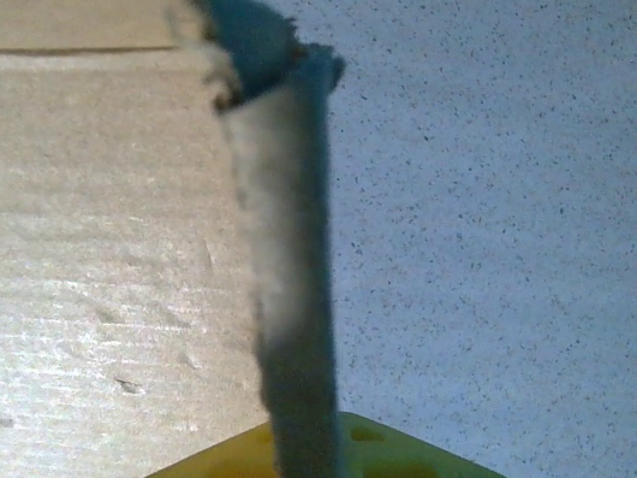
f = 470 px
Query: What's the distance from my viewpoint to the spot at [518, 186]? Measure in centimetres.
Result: It's about 39.1 centimetres away.
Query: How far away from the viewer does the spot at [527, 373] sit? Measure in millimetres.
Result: 368 millimetres or so.
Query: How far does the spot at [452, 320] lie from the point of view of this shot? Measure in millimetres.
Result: It's roughly 357 millimetres from the lens.
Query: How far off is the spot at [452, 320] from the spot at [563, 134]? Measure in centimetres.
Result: Roughly 19.6 centimetres in a straight line.
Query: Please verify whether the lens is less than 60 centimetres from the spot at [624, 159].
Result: yes
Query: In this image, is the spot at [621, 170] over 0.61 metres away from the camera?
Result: no
